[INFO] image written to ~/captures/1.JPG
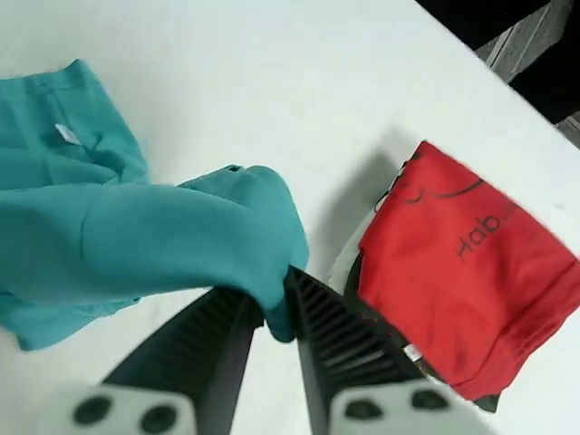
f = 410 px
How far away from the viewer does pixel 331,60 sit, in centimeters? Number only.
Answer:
36.0
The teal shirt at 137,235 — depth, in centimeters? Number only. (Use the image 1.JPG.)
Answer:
11.9
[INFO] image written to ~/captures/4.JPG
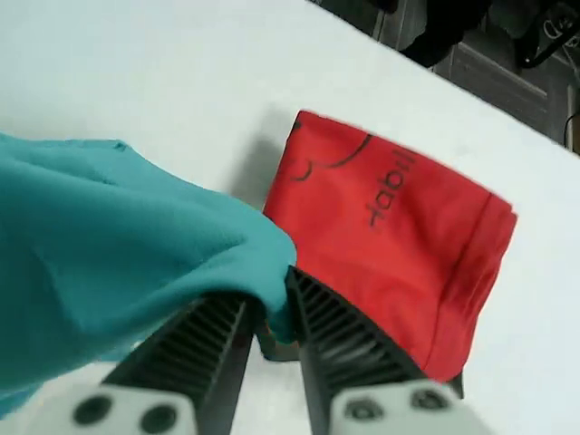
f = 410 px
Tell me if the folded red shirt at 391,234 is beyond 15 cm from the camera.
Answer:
Yes
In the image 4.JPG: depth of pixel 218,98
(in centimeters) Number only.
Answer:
31.8
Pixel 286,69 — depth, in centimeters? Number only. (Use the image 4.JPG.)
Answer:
34.8
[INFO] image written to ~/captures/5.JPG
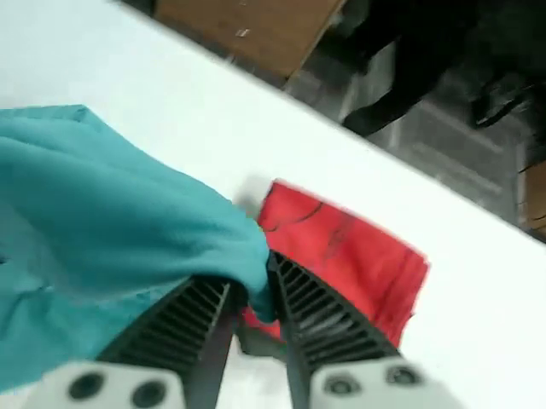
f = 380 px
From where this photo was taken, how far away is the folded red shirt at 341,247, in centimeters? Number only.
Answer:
36.7
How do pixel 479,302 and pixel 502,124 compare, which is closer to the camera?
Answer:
pixel 479,302
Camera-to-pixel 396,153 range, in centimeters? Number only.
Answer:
148.1
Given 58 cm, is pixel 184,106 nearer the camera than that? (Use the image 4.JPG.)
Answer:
Yes
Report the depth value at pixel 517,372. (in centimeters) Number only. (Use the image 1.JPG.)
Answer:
31.7
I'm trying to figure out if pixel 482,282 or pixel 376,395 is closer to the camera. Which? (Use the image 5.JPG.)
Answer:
pixel 376,395
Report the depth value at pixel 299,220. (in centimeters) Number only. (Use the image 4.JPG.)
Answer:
24.9
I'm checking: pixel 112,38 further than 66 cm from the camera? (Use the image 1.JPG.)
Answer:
No
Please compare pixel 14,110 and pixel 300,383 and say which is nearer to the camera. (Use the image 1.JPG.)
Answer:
pixel 14,110
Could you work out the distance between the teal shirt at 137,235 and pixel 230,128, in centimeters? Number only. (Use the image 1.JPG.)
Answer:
22.3
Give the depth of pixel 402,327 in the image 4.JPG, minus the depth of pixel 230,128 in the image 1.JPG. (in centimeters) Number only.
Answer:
-7.1
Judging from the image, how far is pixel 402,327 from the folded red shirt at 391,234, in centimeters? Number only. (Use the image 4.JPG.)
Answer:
6.2
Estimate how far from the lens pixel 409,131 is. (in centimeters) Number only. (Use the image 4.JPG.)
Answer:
37.7
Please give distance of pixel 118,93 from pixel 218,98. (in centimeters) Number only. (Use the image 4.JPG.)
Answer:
7.1
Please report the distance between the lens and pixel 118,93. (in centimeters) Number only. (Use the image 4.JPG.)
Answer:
29.2
